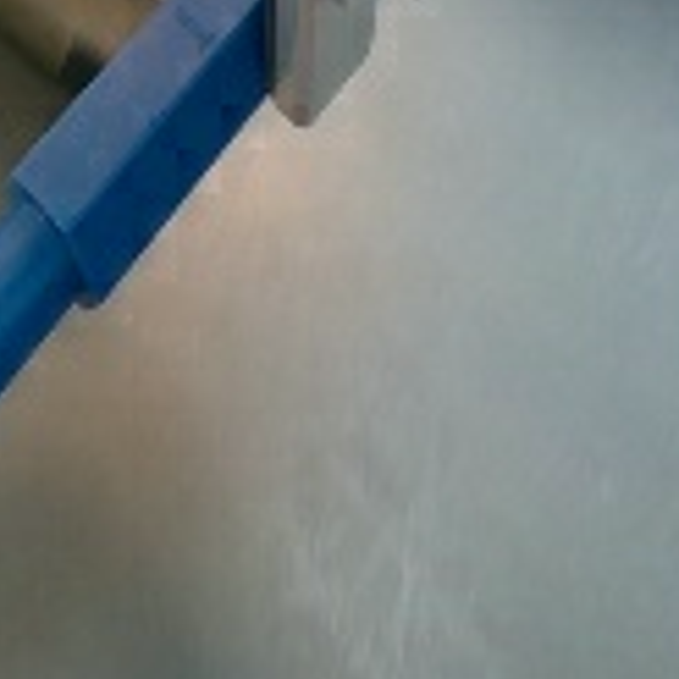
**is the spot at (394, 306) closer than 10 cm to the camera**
No

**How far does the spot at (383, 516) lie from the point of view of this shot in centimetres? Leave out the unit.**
20.5

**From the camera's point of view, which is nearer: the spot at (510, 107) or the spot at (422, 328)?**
spot at (422, 328)

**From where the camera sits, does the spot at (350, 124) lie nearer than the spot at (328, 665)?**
No

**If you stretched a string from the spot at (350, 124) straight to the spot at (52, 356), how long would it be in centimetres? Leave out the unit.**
10.1

